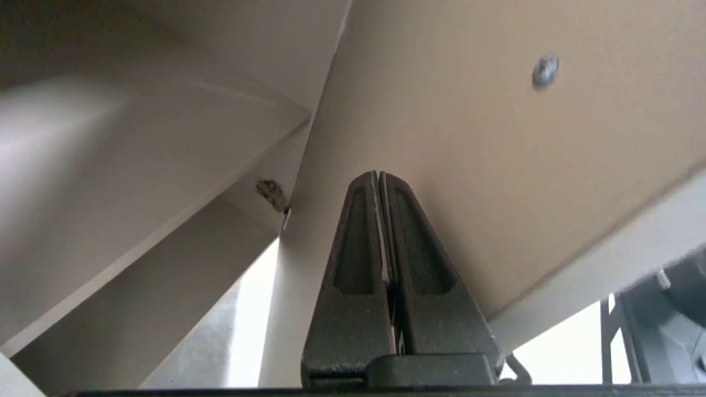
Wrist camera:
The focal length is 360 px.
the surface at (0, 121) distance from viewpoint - 13 inches.
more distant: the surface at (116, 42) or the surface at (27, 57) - The surface at (116, 42).
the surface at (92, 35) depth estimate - 17 inches.
